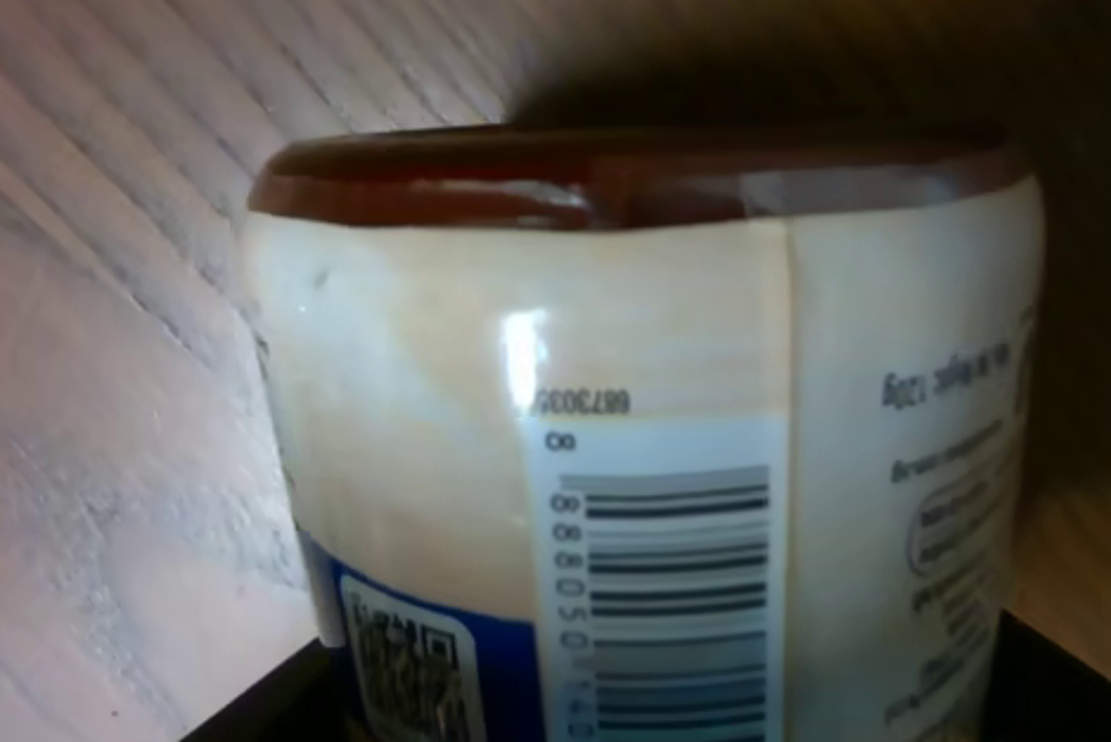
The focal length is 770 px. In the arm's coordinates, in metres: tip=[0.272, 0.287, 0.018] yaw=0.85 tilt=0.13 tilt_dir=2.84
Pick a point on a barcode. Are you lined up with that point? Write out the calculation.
Barcode: at (664, 650)
Spot straight below the gripper: (654, 551)
Gap right in the picture ≈ 0.003 m
Gap up in the picture ≈ 0.027 m (as if seen from straight overhead; perspective puts the point's pixel below the landing spot)
Picture right, in the arm's axes = (cos(yaw), sin(yaw)) = (cos(0.85), sin(0.85)) = (0.660, 0.751)
Picture up, in the arm's axes = (-sin(yaw), cos(yaw)) = (-0.751, 0.660)
Move = gap right × picture right + gap up × picture up = 0.003 × (0.660, 0.751) + 0.027 × (-0.751, 0.660) = (-0.018, 0.020) m
Target = tip + move = (0.272, 0.287) + (-0.018, 0.020) = (0.254, 0.307) m
Length of the move = √((-0.018)² + 0.020²) = 0.027 m
Lined up (within 0.02 m)? 0.027 ≥ 0.02, so no
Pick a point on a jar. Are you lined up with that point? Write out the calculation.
Jar: at (652, 368)
Spot straight below the gripper: (654, 551)
Gap right in the picture ≈ 0.002 m
Gap up in the picture ≈ 0.048 m
Picture right, in the arm's axes = (cos(yaw), sin(yaw)) = (cos(0.85), sin(0.85)) = (0.660, 0.751)
Picture up, in the arm's axes = (-sin(yaw), cos(yaw)) = (-0.751, 0.660)
Move = gap right × picture right + gap up × picture up = 0.002 × (0.660, 0.751) + 0.048 × (-0.751, 0.660) = (-0.035, 0.033) m
Target = tip + move = (0.272, 0.287) + (-0.035, 0.033) = (0.237, 0.320) m
Length of the move = √((-0.035)² + 0.033²) = 0.048 m
Lined up (within 0.02 m)? 0.048 ≥ 0.02, so no
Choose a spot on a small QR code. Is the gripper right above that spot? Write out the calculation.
Small QR code: at (408, 672)
Spot straight below the gripper: (654, 551)
Gap right in the picture ≈ -0.018 m
Gap up in the picture ≈ 0.022 m (as if seen from straight overhead; perspective puts the point's pixel below the landing spot)
Picture right, in the arm's axes = (cos(yaw), sin(yaw)) = (cos(0.85), sin(0.85)) = (0.660, 0.751)
Picture up, in the arm's axes = (-sin(yaw), cos(yaw)) = (-0.751, 0.660)
Move = gap right × picture right + gap up × picture up = -0.018 × (0.660, 0.751) + 0.022 × (-0.751, 0.660) = (-0.028, 0.001) m
Target = tip + move = (0.272, 0.287) + (-0.028, 0.001) = (0.244, 0.288) m
Length of the move = √((-0.028)² + 0.001²) = 0.028 m
Lined up (within 0.02 m)? 0.028 ≥ 0.02, so no
